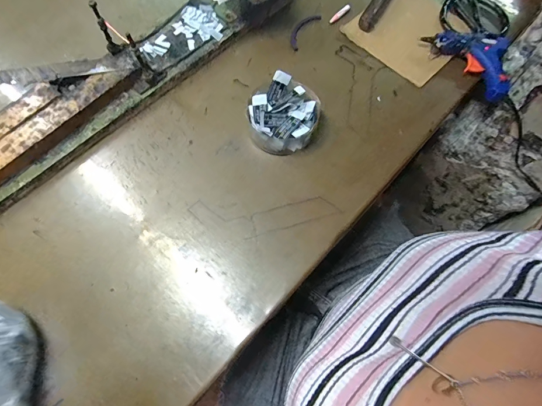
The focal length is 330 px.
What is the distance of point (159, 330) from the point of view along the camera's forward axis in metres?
0.36

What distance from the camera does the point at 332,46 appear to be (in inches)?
20.47

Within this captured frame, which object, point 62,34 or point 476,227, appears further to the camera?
point 476,227

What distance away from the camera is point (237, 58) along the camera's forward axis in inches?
19.95

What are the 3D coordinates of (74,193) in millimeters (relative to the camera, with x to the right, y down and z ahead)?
(-263, -13, 425)

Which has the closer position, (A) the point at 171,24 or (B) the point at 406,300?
(B) the point at 406,300

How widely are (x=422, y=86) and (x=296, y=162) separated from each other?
0.23 metres

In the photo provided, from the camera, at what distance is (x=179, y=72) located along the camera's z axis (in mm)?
480

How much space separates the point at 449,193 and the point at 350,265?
330mm

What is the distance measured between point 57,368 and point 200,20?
1.684ft

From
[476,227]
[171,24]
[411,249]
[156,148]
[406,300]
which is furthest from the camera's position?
[476,227]

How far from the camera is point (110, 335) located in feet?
1.19

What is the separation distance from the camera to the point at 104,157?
1.453ft

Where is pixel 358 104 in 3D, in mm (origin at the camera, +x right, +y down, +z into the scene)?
(128, -146, 483)

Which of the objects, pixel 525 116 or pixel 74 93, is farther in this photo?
pixel 525 116

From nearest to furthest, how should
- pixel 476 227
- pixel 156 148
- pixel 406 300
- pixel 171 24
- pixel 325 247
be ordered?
1. pixel 406 300
2. pixel 325 247
3. pixel 156 148
4. pixel 171 24
5. pixel 476 227

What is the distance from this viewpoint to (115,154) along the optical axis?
445 mm

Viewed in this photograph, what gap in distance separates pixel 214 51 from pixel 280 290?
37.3 centimetres

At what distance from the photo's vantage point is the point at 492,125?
524 mm

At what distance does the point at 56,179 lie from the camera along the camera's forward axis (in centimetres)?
42.9

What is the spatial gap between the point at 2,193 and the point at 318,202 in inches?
15.89

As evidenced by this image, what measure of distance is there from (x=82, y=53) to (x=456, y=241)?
0.57 meters

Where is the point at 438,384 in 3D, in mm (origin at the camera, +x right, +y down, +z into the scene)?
(96, 104, 190)
